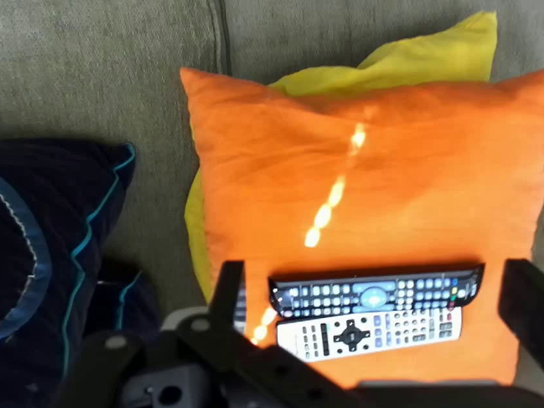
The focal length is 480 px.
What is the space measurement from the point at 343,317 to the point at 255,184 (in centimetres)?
16.2

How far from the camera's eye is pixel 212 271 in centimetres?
53.3

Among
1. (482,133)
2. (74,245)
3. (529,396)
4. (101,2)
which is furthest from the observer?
(101,2)

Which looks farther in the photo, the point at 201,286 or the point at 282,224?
the point at 201,286

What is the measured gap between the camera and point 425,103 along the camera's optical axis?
453mm

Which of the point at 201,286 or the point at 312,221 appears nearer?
the point at 312,221

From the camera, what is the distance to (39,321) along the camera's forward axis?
1.318 ft

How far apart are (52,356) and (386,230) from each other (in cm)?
31.4

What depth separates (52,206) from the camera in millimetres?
484

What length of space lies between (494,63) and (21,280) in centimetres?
61.3

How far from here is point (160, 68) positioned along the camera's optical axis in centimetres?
61.0

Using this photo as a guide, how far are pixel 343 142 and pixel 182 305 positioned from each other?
38.2 centimetres

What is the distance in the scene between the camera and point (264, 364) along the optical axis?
9.3 centimetres

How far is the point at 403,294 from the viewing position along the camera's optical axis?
0.463m

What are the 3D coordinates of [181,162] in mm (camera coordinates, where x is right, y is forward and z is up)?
(-123, 651, 56)

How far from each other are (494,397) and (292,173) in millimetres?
378

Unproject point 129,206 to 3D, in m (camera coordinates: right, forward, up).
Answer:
(-0.196, 0.661, -0.003)

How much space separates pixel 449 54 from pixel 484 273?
0.249 meters

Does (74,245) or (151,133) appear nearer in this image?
(74,245)

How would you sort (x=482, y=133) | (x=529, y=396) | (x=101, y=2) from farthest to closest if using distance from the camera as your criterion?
(x=101, y=2) > (x=482, y=133) > (x=529, y=396)

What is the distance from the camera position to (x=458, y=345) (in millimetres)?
510

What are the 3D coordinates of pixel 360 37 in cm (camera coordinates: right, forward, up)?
(11.6, 62.6, 21.9)

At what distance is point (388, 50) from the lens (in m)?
0.545
